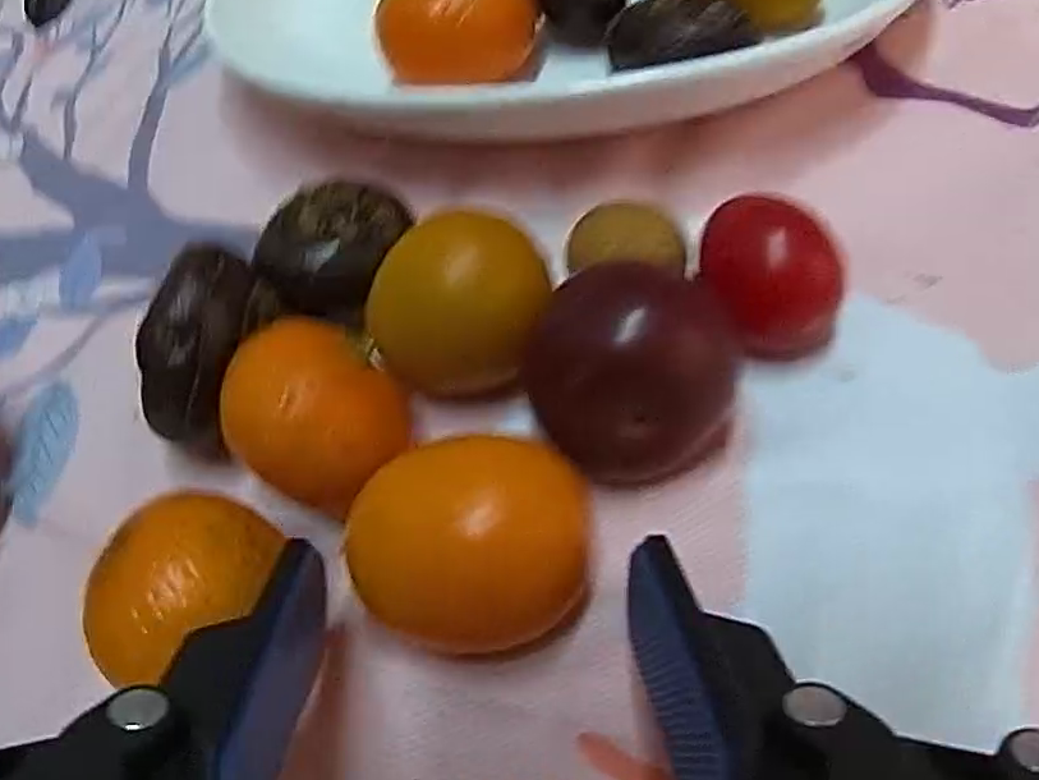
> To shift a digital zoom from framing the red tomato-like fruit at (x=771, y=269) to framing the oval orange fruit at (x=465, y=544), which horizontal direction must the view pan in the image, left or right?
left
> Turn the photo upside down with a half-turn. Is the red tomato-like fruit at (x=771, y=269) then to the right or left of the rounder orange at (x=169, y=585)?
left
